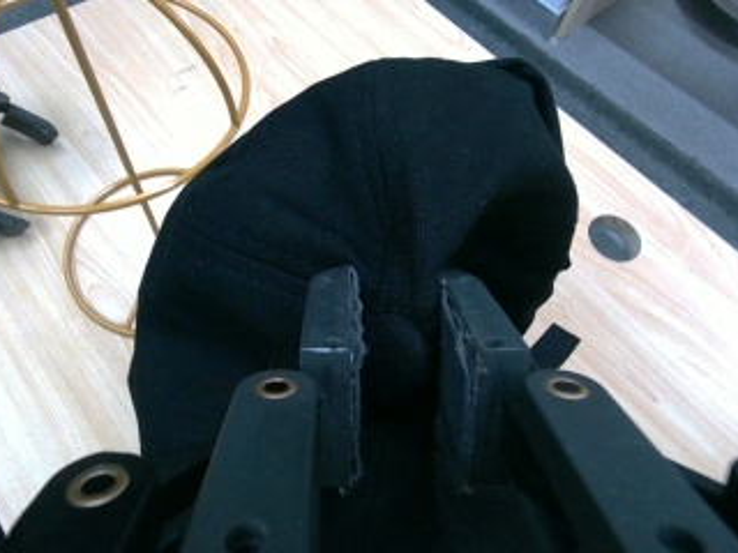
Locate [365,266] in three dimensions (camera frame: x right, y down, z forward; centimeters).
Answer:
(-0.1, -0.2, 11.4)

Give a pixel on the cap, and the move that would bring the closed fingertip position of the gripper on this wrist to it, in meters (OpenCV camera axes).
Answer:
[367, 208], offset (-0.004, -0.022, 0.005)

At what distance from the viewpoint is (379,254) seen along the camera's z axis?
0.12 metres

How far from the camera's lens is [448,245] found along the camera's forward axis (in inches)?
4.31

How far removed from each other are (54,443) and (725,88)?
1.84 meters

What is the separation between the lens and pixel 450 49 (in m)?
0.56

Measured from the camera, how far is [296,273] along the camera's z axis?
4.53 inches

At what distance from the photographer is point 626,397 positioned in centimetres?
40.2

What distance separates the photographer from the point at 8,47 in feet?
1.59

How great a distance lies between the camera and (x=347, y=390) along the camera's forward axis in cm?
7.8

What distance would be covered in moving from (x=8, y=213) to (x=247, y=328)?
0.40 m

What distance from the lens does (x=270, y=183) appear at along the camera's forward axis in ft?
0.41

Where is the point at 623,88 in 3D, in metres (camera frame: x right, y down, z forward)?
(0.724, -0.536, 1.452)

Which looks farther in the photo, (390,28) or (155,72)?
(390,28)

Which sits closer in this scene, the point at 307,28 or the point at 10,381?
the point at 10,381

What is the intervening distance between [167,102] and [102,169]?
9.4cm

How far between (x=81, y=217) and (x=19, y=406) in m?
0.15

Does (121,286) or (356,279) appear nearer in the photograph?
(356,279)
